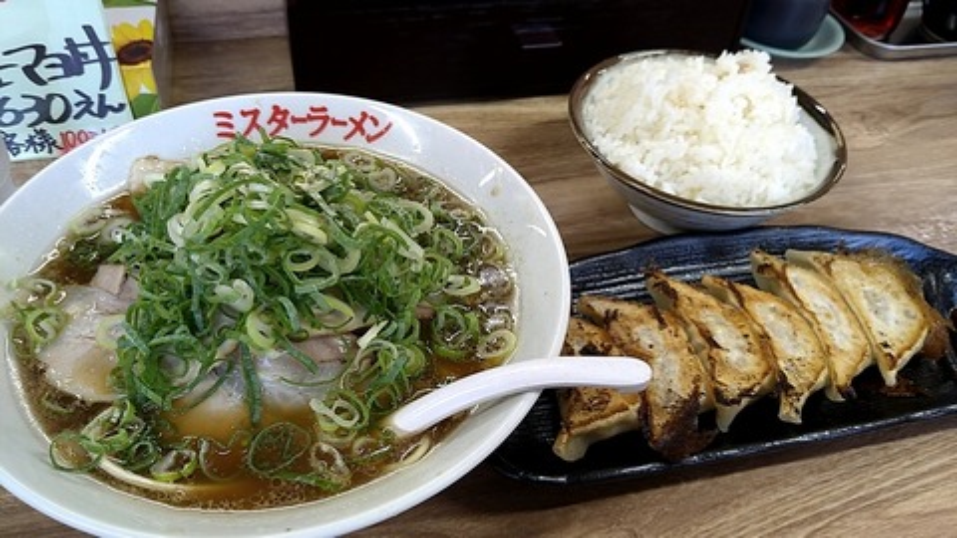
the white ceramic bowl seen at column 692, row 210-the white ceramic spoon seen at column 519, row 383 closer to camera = the white ceramic spoon
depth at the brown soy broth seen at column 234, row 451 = 43.8 cm
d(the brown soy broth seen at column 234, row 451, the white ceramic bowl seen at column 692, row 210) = 23.3 cm
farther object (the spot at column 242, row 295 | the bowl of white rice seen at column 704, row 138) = the bowl of white rice seen at column 704, row 138
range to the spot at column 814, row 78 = 73.7 cm
